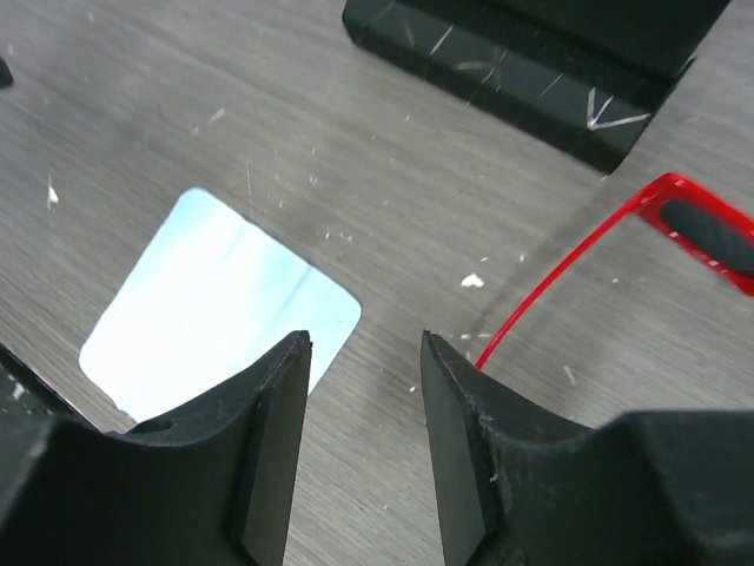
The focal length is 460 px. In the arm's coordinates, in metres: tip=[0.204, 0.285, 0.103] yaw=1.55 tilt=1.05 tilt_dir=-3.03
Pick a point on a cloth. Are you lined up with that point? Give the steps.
Cloth: at (213, 300)
Where the gripper would land if lowered straight down: (407, 350)
Gap right in the picture ≈ -0.114 m
Gap up in the picture ≈ 0.031 m
Picture right, in the arm's axes = (cos(yaw), sin(yaw)) = (cos(1.55), sin(1.55)) = (0.021, 1.000)
Picture up, in the arm's axes = (-sin(yaw), cos(yaw)) = (-1.000, 0.021)
Move = gap right · picture right + gap up · picture up = -0.114 · (0.021, 1.000) + 0.031 · (-1.000, 0.021) = (-0.033, -0.113) m
Target = tip + move = (0.204, 0.285) + (-0.033, -0.113) = (0.171, 0.172) m
Distance to move = √((-0.033)² + (-0.113)²) = 0.118 m
Lined up (within 0.02 m)? 0.118 ≥ 0.02, so no
